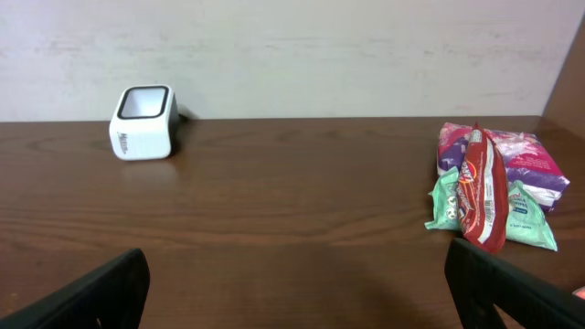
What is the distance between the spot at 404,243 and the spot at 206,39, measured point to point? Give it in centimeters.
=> 45.5 cm
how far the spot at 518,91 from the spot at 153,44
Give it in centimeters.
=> 69.3 cm
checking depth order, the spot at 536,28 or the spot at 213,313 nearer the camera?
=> the spot at 213,313
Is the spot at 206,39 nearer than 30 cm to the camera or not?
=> no
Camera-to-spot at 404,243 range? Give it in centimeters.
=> 32.2 cm
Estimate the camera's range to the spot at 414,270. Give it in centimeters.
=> 29.2 cm
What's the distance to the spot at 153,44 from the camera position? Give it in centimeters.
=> 52.5 cm
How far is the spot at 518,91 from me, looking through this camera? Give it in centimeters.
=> 56.9 cm
